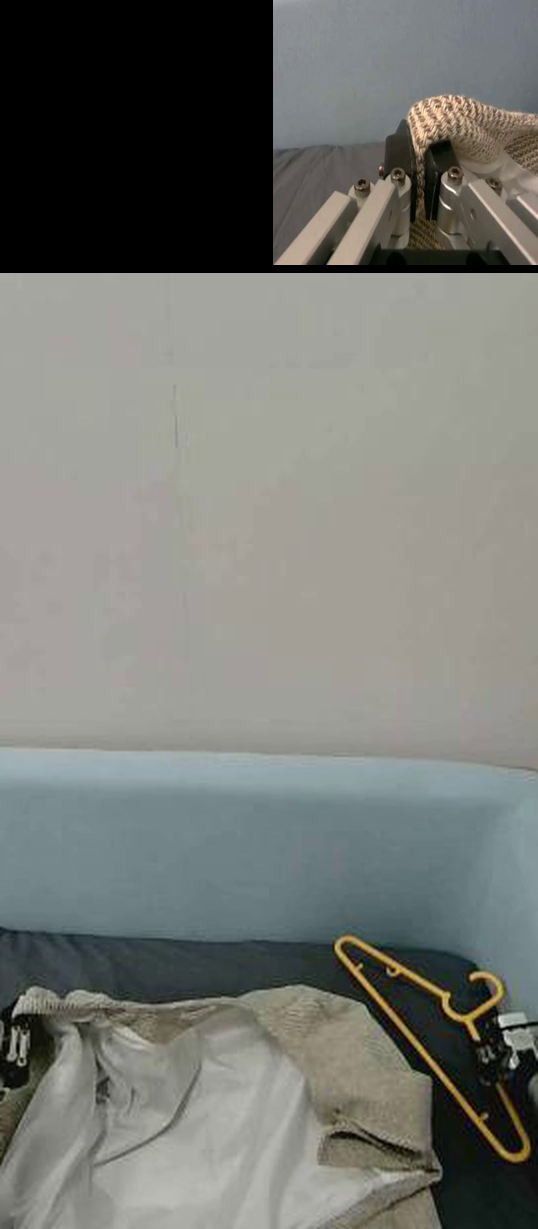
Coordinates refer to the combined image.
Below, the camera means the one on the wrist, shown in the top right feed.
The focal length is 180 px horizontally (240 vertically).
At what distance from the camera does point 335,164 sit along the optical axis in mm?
491

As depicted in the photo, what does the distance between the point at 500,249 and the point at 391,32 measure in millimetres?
487

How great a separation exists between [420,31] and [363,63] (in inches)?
6.70

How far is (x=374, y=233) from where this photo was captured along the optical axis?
6.2 cm

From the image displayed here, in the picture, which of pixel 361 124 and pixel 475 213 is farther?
pixel 361 124

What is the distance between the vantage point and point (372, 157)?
514mm

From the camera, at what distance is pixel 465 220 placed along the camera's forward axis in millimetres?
82

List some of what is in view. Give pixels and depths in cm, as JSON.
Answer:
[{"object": "knit fabric", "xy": [469, 127], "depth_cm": 11.7}]

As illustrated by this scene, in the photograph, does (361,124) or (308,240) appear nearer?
(308,240)

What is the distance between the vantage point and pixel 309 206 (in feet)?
1.23

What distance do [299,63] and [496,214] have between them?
568mm

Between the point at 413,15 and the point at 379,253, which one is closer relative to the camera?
the point at 379,253

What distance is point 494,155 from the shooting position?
0.14 m

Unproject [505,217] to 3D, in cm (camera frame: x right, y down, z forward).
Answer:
(3.5, 2.2, 6.5)

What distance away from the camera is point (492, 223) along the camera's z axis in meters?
0.07

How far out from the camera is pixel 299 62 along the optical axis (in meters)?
0.49

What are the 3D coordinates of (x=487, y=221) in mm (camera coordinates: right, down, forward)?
(31, 25, 69)
